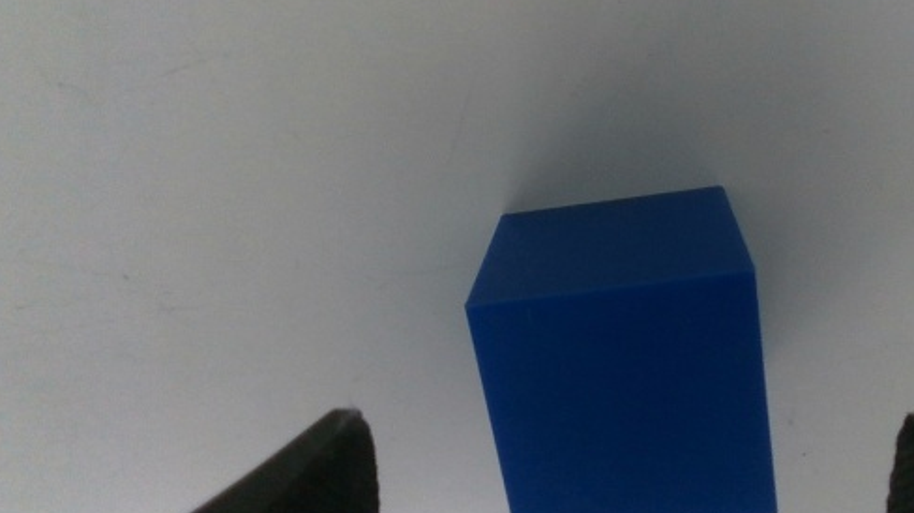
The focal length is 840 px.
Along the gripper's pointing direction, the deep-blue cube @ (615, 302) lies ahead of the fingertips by 2.6cm.
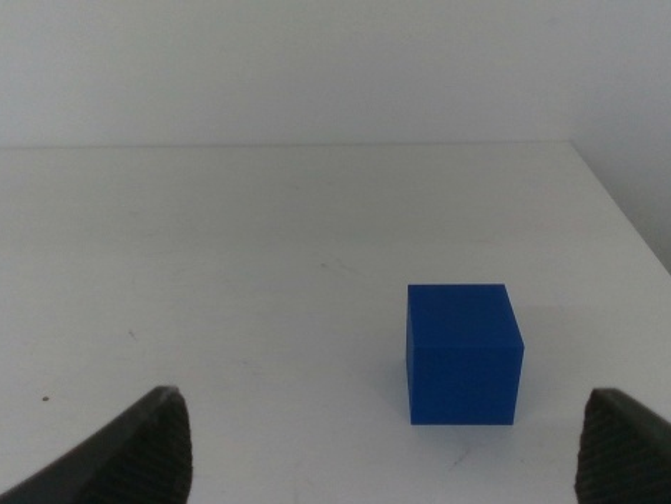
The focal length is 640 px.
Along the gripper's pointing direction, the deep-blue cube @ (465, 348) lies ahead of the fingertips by 16.2cm.
